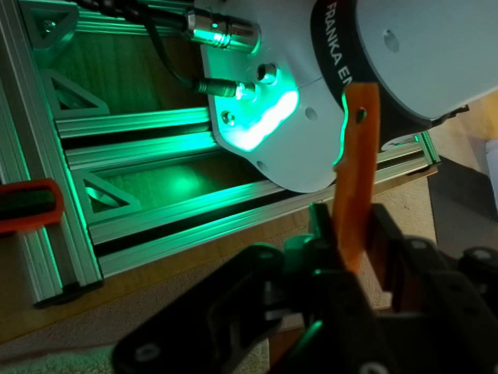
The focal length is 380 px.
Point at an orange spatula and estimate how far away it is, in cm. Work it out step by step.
Pixel: (358, 156)
Opposite edges: (336, 174), (374, 179)
Size in the image = √((374 − 336)² + (179 − 174)²) = 38 px
Actual size ≈ 1.5 cm
Depth = focal length × actual size ÷ size in the image = 380 × 1.5 ÷ 38 = 15.0 cm
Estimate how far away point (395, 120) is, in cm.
26.4
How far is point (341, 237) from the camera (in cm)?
15.8
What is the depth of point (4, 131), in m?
0.240
